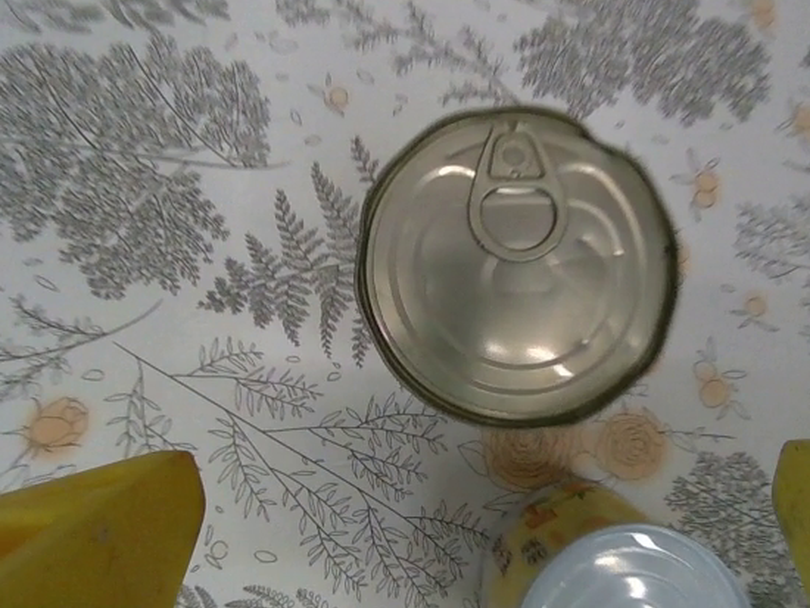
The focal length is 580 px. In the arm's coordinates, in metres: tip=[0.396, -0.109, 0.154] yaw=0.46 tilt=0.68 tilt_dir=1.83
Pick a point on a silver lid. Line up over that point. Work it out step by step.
Silver lid: at (519, 262)
Where the gripper would land: (430, 423)
Offset right in the image ≈ 0.013 m
Offset up in the image ≈ 0.042 m
Image right, in the arm's axes = (cos(yaw), sin(yaw)) = (cos(0.46), sin(0.46)) = (0.896, 0.444)
Image up, in the arm's axes = (-sin(yaw), cos(yaw)) = (-0.444, 0.896)
Move = offset right * image right + offset up * image up = 0.013 * (0.896, 0.444) + 0.042 * (-0.444, 0.896) = (-0.007, 0.043) m
Target = tip + move = (0.396, -0.109) + (-0.007, 0.043) = (0.389, -0.066) m
Distance to move = sqrt((-0.007)^2 + 0.043^2) = 0.044 m
Lined up before moving (within 0.02 m)? 0.044 >= 0.02, so no
